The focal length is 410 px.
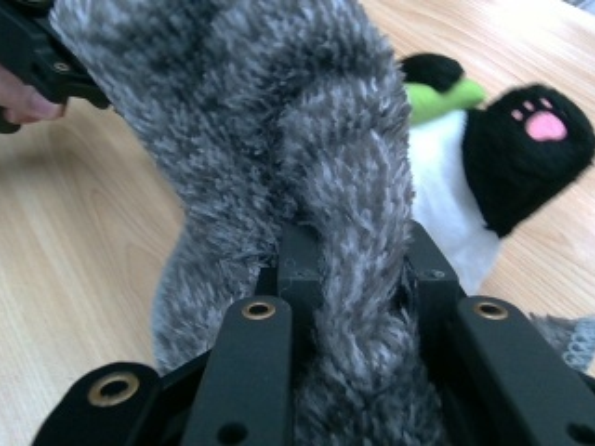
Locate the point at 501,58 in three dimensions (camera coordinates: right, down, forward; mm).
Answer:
(185, -149, 356)

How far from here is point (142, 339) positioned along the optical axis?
24.0 cm

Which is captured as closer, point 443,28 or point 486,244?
point 486,244

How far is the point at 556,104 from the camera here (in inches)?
5.59

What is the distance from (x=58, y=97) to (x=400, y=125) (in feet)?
0.634

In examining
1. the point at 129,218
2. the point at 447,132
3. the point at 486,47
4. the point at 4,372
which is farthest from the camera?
the point at 486,47

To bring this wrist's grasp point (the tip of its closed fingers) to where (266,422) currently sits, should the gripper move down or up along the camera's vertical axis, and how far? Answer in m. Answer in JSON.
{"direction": "down", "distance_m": 0.018}

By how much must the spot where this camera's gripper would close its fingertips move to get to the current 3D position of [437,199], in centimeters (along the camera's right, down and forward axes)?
(4.5, -1.6, 5.5)

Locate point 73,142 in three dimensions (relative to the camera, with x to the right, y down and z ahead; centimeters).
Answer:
(-18.0, -6.5, 33.2)

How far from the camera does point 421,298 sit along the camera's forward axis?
7.5cm

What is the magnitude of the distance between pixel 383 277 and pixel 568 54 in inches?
15.54

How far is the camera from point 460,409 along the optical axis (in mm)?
67

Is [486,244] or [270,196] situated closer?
[270,196]

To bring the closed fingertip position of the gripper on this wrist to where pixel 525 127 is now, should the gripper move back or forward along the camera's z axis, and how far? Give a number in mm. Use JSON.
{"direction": "forward", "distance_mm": 33}

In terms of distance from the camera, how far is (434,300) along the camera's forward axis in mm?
75

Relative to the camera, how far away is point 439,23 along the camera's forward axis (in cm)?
38.9

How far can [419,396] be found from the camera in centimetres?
7.2

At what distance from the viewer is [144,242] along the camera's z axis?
10.86 inches

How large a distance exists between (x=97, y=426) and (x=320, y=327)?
0.039 meters

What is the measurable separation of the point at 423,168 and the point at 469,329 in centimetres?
11.2

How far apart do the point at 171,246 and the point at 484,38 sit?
1.111ft

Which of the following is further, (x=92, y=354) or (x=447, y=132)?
(x=92, y=354)

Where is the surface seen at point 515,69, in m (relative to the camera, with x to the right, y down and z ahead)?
(0.193, -0.136, 0.346)

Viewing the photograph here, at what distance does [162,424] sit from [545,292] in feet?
0.810

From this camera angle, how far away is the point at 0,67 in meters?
0.230

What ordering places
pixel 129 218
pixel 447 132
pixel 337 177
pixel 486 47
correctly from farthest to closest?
pixel 486 47, pixel 129 218, pixel 447 132, pixel 337 177

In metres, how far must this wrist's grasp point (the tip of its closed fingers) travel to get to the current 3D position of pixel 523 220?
0.097
